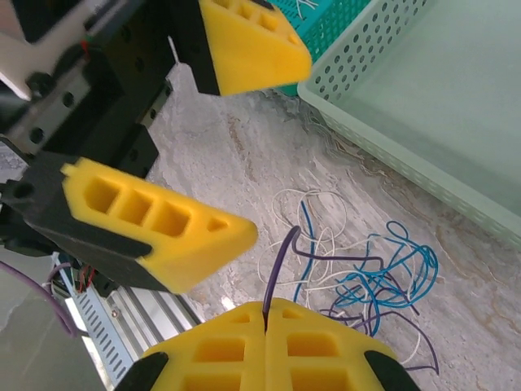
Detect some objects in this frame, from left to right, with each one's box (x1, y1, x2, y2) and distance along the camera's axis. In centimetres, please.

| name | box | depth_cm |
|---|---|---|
| light green plastic basket | [298, 0, 521, 248] | 34.7 |
| blue cable | [334, 221, 439, 319] | 29.1 |

